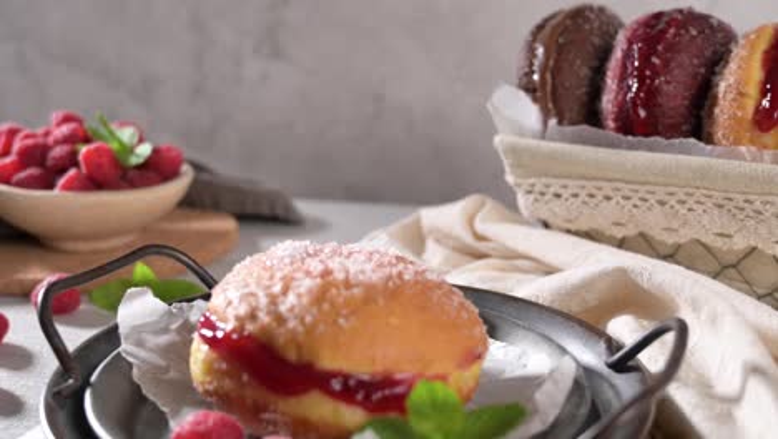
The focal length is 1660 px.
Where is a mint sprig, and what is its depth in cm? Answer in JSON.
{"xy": [147, 280], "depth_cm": 77.7}
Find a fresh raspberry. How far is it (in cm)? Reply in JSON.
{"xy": [60, 298], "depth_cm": 81.2}
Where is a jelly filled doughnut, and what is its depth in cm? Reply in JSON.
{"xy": [664, 73], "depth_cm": 80.6}
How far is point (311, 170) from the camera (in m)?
1.160
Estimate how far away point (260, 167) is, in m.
1.177
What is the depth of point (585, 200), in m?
0.815
